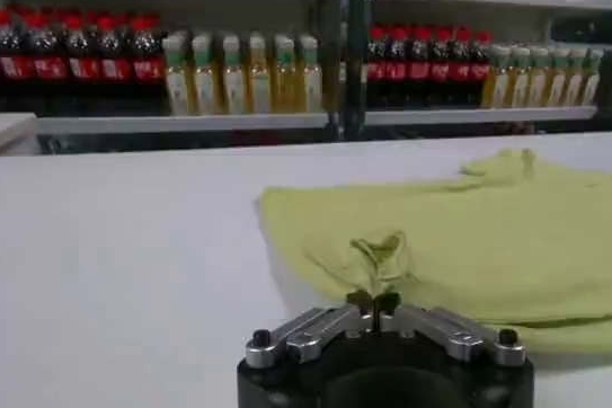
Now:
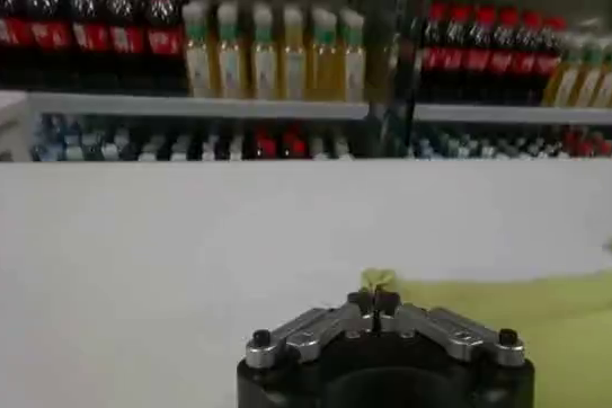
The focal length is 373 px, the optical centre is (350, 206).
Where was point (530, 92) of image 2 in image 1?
[469, 97]
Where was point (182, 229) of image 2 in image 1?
[161, 187]
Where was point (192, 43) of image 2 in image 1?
[171, 69]
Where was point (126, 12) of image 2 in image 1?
[114, 47]
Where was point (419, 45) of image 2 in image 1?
[363, 61]
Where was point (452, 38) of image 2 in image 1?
[395, 53]
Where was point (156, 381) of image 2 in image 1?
[144, 253]
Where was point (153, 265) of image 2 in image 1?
[142, 205]
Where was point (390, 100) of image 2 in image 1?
[343, 110]
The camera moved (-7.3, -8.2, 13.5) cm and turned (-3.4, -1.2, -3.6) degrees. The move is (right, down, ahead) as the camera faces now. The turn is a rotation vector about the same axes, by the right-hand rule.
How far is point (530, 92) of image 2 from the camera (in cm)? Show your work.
Same point in image 1: (469, 97)
Lens distortion: small
Without the rotation = (469, 97) rotated by (3.4, 1.2, 3.6) degrees = (488, 80)
Disparity in x = 488 - 530 = -42 px
Pixels from centre = 488 - 350 = 138 px
Depth = (focal length * move right - pixels from centre * move ahead) / disparity = (373 * (-7.3) - 138 * 13.5) / (-42) = (-2722.9 - 1863) / (-42) = -4585.9 / (-42) = 109.2 cm
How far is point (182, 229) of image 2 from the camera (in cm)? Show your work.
Same point in image 1: (161, 187)
Lens distortion: small
Without the rotation = (161, 187) rotated by (3.4, 1.2, 3.6) degrees = (172, 153)
Disparity in y = 153 - 229 = -76 px
Pixels from centre = 153 - 206 = -53 px
Depth = (focal length * move down - pixels from centre * move ahead) / disparity = (373 * (-8.2) - (-53) * 13.5) / (-76) = (-3058.6 - (-715.5)) / (-76) = -2343.1 / (-76) = 30.8 cm
